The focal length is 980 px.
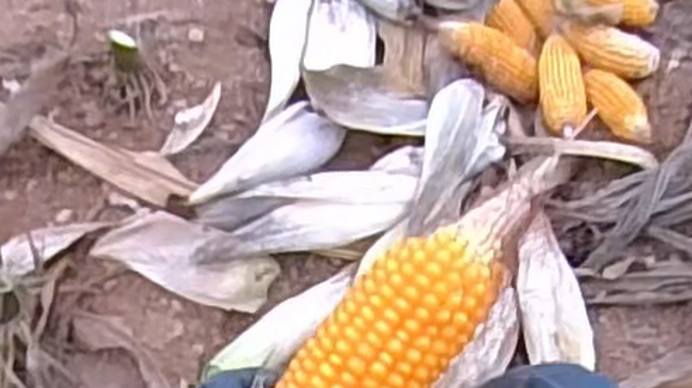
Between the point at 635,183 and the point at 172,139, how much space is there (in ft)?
1.468

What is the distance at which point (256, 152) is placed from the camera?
973 mm

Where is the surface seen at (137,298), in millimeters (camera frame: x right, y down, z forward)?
(-177, 90, 855)

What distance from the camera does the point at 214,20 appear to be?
3.602ft

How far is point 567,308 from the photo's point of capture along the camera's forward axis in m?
0.858

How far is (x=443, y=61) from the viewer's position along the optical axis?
1.095 m

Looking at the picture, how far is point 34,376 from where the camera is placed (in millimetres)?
774

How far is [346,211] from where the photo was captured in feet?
3.026

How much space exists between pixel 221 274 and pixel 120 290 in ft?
0.286

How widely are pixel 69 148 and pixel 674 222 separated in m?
0.565

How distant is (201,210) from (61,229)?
12.1cm

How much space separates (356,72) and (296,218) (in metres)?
0.206

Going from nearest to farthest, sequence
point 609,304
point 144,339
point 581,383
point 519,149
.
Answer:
point 581,383, point 144,339, point 609,304, point 519,149

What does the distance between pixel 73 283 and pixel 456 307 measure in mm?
620

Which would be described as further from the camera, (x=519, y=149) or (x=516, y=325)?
(x=519, y=149)

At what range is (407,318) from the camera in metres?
0.305

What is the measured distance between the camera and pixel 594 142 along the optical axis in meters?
0.999

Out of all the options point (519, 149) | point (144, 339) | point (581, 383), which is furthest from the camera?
point (519, 149)

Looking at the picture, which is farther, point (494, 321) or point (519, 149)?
point (519, 149)

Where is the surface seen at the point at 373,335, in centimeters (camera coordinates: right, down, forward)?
(0.9, 4.4, 30.5)

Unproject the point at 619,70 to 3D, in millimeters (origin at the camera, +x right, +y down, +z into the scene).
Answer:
(300, -135, 1071)

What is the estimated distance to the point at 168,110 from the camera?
40.11 inches

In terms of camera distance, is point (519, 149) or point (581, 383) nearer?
point (581, 383)
